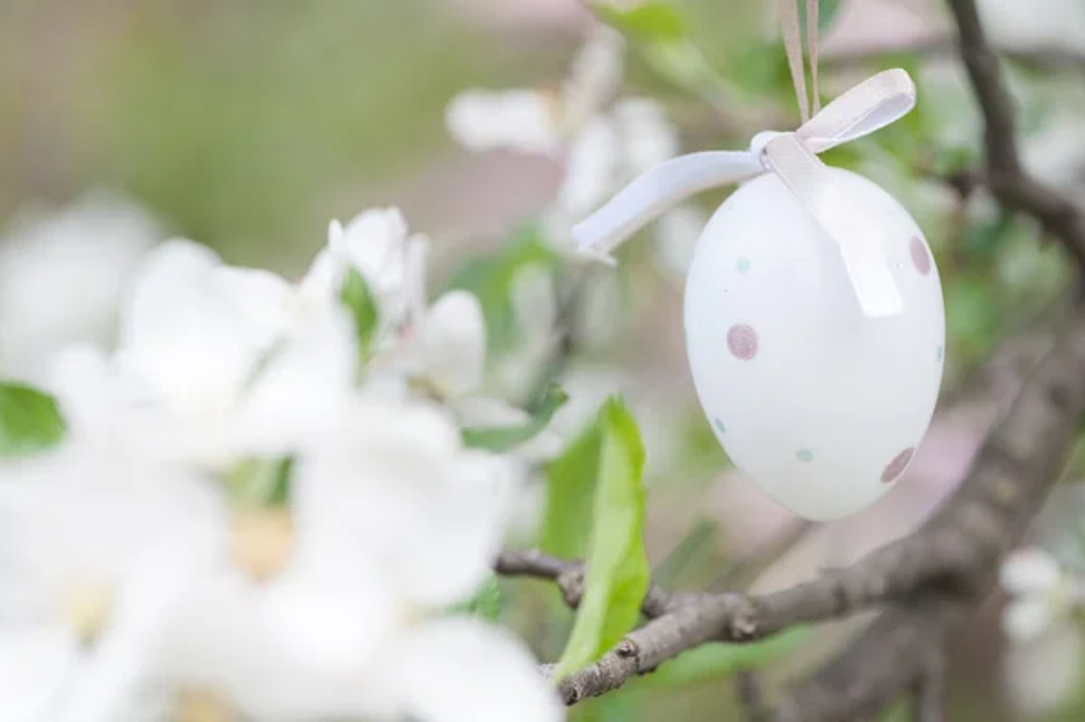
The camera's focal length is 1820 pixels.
**Question:** Estimate depth: the green leaf seen at (x=613, y=547).
**Answer:** About 270 mm.

**Question:** Check: the spot at pixel (x=818, y=335) nearer than 100 mm to camera?
**Answer:** No.

**Question:** Could you estimate how far the ribbon bow is from the camera?
**Answer:** About 281 mm.

**Question:** checking depth order, the spot at pixel (x=405, y=491) or the white easter egg seen at (x=812, y=350) nearer the camera?
**Answer:** The spot at pixel (x=405, y=491).

